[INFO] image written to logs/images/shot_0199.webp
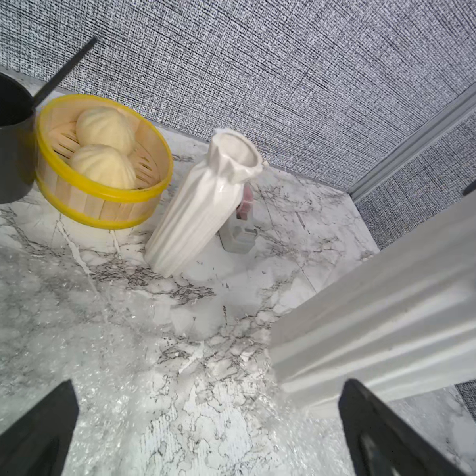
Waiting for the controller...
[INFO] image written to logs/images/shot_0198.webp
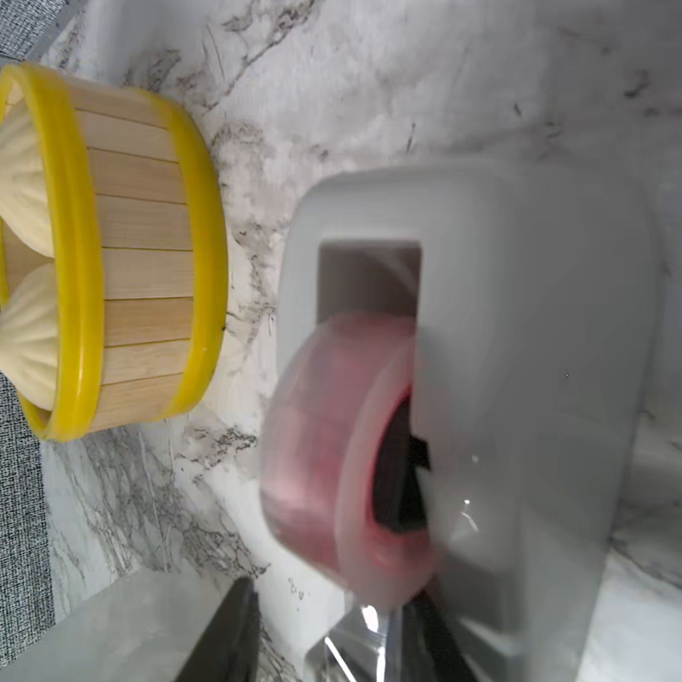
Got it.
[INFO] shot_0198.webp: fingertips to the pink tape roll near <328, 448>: Left by 0 centimeters, then up by 5 centimeters, then back by 1 centimeter
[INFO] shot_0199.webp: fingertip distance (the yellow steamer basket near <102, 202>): 25 centimeters
